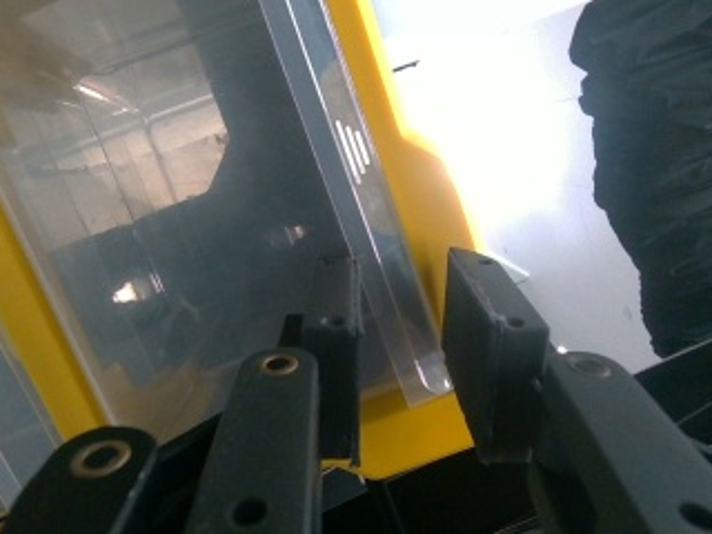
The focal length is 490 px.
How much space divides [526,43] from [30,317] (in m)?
2.310

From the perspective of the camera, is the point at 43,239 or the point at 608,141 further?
the point at 608,141

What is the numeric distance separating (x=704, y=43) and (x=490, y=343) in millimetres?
1557

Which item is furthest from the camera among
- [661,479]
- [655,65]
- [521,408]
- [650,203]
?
[650,203]

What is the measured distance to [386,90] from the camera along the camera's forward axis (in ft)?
0.277

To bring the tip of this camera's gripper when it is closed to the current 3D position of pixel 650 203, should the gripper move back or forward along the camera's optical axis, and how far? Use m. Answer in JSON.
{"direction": "forward", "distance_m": 1.260}

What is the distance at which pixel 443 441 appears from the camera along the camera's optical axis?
0.096 meters

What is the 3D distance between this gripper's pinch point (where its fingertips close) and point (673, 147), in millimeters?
1488

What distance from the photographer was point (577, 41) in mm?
1363

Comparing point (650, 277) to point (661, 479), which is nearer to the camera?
point (661, 479)

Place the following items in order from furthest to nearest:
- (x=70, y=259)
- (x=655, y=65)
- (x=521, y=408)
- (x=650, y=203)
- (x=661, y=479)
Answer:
1. (x=650, y=203)
2. (x=655, y=65)
3. (x=70, y=259)
4. (x=521, y=408)
5. (x=661, y=479)

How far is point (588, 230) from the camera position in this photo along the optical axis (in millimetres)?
2469

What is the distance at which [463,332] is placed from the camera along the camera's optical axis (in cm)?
8.1

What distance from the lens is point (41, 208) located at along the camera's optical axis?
9.3 centimetres

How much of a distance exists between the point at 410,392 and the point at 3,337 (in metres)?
0.080

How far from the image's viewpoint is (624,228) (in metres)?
1.482

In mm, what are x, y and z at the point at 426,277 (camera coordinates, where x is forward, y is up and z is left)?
(92, -2, -13)

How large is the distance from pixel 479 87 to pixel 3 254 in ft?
7.677

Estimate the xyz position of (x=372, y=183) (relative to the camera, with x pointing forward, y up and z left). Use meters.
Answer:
(0.086, 0.015, -0.003)

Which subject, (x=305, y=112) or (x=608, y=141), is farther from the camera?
(x=608, y=141)

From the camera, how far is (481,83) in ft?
7.146

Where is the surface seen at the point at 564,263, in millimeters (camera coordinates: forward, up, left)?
(2642, 19, -1144)

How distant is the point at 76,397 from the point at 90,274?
25 millimetres

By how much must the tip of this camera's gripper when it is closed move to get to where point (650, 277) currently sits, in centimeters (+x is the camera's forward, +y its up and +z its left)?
(137.2, -2.5, -90.5)

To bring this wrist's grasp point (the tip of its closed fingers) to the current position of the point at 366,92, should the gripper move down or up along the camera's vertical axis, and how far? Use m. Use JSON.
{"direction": "up", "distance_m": 0.037}

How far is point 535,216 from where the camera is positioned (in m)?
2.553

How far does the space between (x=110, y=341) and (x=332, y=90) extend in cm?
6.6
